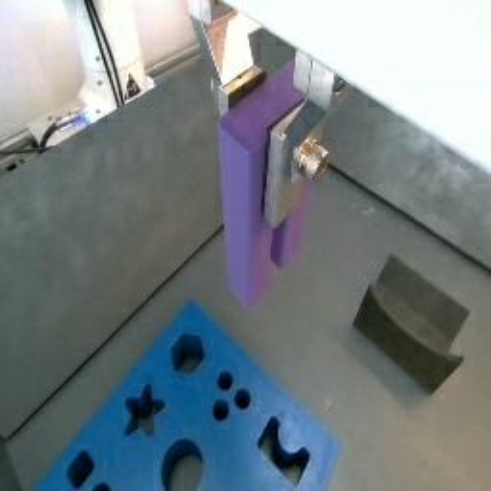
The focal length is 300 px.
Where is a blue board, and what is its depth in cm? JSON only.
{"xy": [194, 392], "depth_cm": 35.0}
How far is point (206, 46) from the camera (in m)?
0.125
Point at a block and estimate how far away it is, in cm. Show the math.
Position in the image: (407, 315)
Edges: (392, 355), (439, 291)
Size in pixels = sqrt((439 - 392)**2 + (355 - 291)**2) = 79 px
Real size ~ 10.9 cm
Depth = focal length * real size / size in pixels = 300 * 10.9 / 79 = 41.4 cm
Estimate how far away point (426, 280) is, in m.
0.449
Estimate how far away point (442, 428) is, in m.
0.378
